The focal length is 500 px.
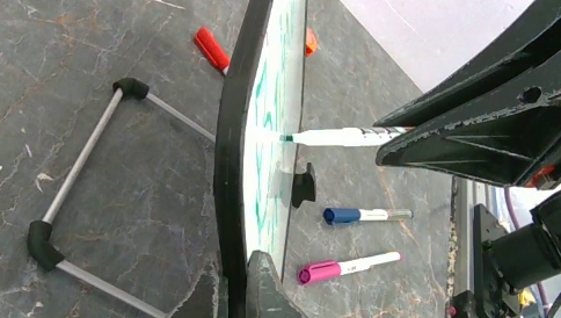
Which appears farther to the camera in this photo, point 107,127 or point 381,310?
point 381,310

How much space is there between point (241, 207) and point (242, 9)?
446mm

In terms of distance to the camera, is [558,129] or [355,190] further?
[355,190]

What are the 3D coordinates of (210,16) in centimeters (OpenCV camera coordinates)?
(-6.7, -13.2, 47.7)

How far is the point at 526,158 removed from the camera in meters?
0.276

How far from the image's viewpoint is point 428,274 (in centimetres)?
49.4

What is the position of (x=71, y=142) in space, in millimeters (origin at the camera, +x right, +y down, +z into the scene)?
(-123, -10, 289)

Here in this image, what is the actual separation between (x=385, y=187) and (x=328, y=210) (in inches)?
4.96

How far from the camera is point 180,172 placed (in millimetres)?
337

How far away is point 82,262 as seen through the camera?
0.251 m

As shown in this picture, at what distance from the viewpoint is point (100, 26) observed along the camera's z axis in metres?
0.362

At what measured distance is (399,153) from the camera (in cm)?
27.8

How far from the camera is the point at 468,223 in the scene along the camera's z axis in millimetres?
614

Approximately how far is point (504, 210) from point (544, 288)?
12.1 cm

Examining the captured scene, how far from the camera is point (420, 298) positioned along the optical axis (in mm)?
460

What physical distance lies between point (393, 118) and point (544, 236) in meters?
0.356

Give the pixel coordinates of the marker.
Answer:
(344, 136)

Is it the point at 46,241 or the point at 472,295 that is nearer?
the point at 46,241
